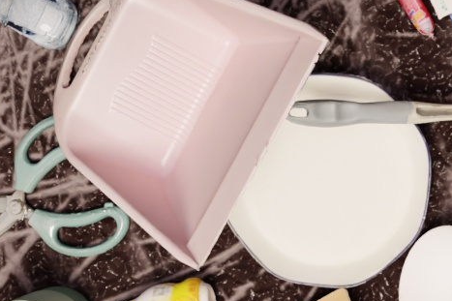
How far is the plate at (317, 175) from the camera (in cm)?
86.3
